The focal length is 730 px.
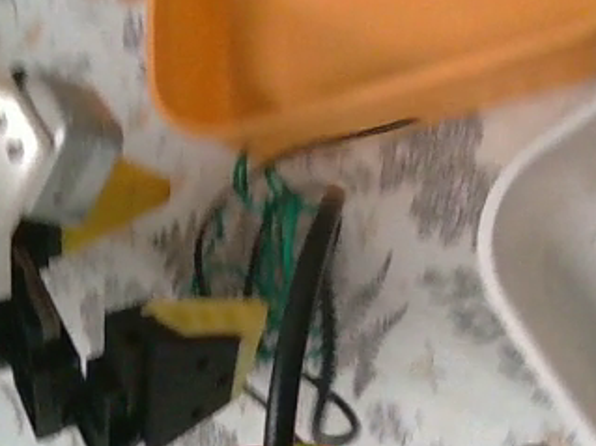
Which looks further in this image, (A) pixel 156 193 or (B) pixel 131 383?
(A) pixel 156 193

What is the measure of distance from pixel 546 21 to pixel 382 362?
7.28 inches

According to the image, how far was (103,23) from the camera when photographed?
497mm

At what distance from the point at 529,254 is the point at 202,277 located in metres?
0.174

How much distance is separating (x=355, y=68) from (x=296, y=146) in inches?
2.44

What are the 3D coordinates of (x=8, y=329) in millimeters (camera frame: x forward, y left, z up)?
(267, 108, -40)

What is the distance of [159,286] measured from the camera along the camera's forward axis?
40.8 centimetres

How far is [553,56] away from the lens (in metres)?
0.301

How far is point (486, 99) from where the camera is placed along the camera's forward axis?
0.340m

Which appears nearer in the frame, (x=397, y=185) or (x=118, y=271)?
(x=397, y=185)

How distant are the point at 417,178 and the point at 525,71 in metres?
0.078

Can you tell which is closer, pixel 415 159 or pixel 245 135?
pixel 245 135

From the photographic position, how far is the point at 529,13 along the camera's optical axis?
0.366 meters

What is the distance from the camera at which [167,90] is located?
1.222 ft

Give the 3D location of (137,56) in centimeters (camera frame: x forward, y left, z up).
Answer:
(47.2, 10.5, 10.9)

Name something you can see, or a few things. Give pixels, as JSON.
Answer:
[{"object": "thin black cable", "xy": [301, 303]}]

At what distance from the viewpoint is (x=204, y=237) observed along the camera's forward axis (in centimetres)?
40.5

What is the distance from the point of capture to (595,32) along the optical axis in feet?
0.941
